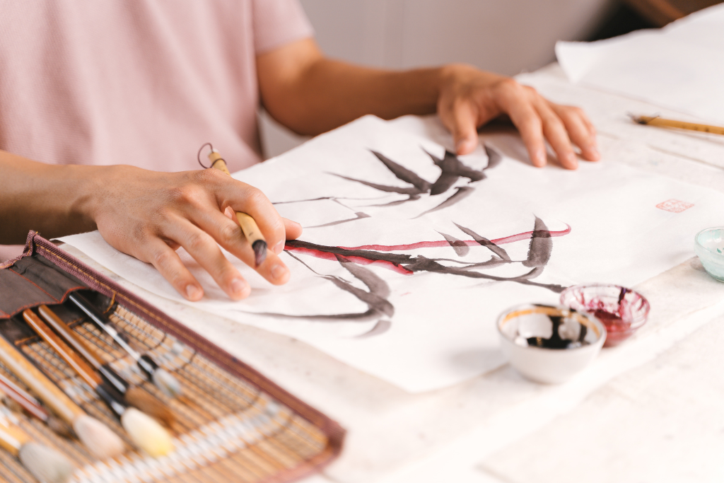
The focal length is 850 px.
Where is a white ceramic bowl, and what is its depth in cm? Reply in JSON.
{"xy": [542, 339], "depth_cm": 71.0}
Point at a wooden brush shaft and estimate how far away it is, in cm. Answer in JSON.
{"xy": [240, 216], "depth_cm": 84.8}
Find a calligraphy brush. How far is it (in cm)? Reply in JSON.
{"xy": [126, 414], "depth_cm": 66.4}
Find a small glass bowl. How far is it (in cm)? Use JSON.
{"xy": [609, 307], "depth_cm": 77.0}
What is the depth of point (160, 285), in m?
0.835
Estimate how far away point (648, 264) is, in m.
0.864
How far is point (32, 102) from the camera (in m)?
1.167
